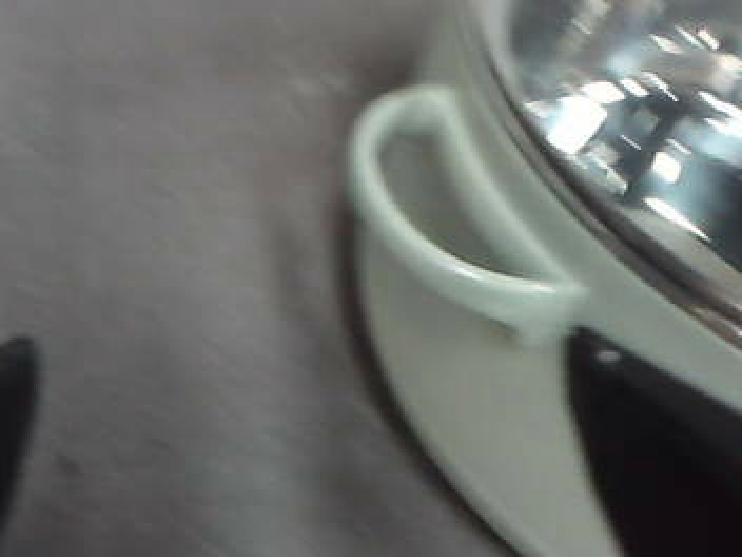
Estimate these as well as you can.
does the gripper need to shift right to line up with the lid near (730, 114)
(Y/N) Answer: Y
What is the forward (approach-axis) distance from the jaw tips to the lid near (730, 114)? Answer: 10.0 in
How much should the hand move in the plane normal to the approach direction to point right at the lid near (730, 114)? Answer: right by 6.7 in; down by 1.7 in
